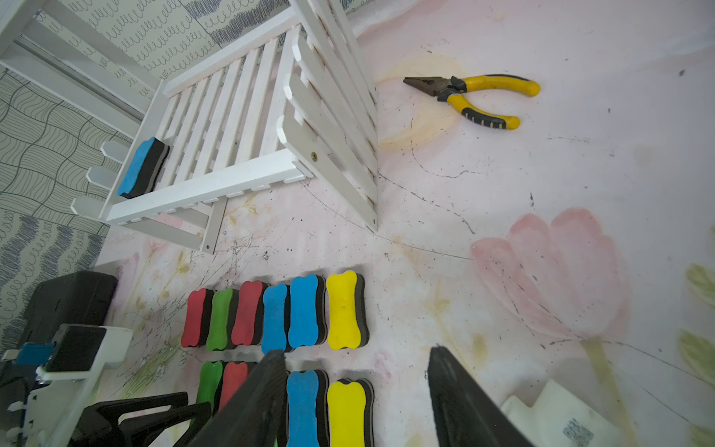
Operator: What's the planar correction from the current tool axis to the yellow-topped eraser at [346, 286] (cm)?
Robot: left 0.9; down 8.8
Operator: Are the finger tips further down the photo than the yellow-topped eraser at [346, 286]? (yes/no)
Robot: Yes.
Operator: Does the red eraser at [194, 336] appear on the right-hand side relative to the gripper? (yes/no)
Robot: No.
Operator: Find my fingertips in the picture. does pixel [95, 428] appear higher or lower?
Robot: Lower.
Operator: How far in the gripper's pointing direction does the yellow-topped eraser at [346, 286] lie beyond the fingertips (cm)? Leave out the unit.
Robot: 14.3
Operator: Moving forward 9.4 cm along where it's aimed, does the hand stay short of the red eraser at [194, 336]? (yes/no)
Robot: Yes.
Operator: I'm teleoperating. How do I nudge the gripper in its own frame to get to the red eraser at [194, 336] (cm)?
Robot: left 21.5; down 19.4; forward 17.0
